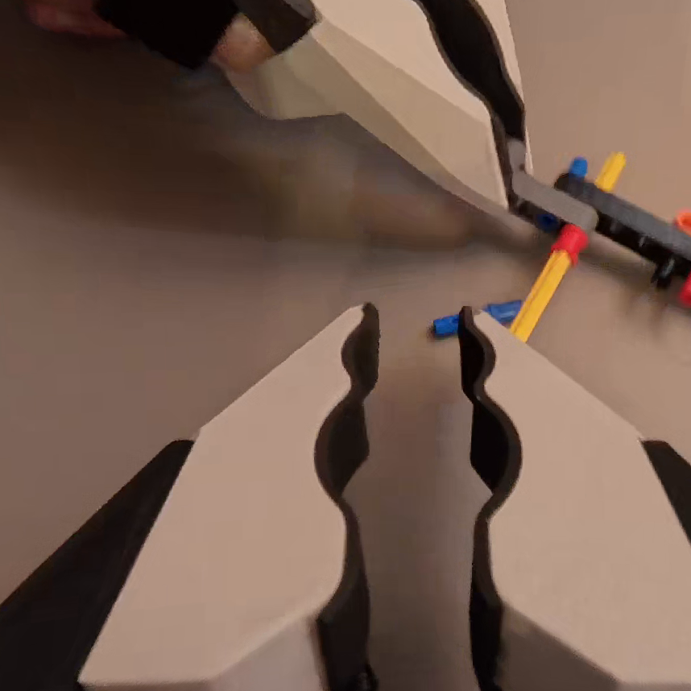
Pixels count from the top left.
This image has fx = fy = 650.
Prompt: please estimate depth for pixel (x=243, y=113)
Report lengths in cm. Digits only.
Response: 19.9

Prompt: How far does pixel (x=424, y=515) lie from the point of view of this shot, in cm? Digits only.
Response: 15.8

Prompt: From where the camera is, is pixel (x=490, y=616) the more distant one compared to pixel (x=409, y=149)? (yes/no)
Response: No.

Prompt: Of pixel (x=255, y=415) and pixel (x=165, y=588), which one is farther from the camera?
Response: pixel (x=255, y=415)

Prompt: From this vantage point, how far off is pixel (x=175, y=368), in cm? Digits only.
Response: 17.8

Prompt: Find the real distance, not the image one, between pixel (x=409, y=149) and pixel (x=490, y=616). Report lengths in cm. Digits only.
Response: 10.5

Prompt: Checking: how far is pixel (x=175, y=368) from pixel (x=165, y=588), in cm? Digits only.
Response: 10.9

